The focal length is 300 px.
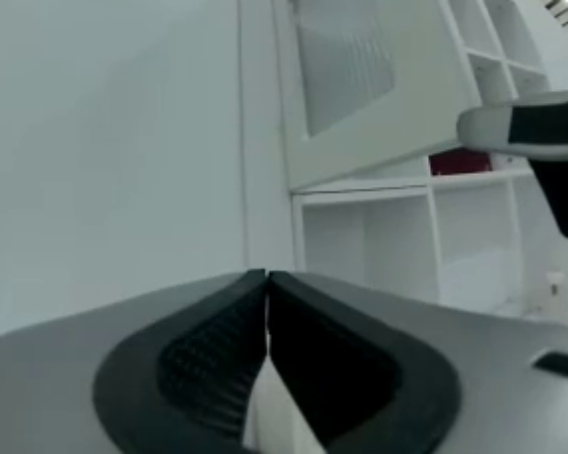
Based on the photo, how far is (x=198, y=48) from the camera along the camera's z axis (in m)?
0.642

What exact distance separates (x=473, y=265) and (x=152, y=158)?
988 mm

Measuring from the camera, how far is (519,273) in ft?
3.357

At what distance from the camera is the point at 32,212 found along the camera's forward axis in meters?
0.537

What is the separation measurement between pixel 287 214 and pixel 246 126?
0.296 m

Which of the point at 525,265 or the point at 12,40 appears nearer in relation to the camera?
the point at 12,40

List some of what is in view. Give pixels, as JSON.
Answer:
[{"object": "door", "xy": [347, 12]}]

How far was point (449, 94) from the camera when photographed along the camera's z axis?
17.6cm

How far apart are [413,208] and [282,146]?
1.008 ft

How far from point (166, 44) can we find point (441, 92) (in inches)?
27.18

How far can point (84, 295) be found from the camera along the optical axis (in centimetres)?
57.9

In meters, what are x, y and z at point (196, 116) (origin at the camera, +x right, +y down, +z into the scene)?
(-0.206, -0.249, 0.647)

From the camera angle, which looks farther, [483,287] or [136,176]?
[483,287]

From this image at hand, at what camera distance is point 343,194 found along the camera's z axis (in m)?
0.482

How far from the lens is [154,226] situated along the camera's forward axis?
2.049ft

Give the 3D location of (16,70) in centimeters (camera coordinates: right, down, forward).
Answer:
(-64.5, -32.0, 49.6)

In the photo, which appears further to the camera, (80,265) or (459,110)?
(80,265)

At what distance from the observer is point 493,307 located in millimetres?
964
